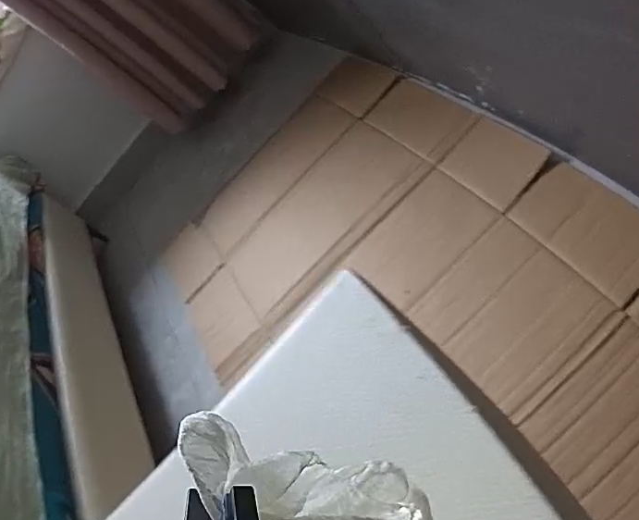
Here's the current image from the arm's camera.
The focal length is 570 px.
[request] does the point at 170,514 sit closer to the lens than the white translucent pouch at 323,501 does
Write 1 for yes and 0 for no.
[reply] 0
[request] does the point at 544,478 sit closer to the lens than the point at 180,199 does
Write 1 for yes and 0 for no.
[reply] 1
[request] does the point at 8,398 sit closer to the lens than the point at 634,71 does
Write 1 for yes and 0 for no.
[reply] 0
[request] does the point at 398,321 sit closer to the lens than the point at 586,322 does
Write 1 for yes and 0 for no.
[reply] 1
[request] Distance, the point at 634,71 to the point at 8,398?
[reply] about 0.851m
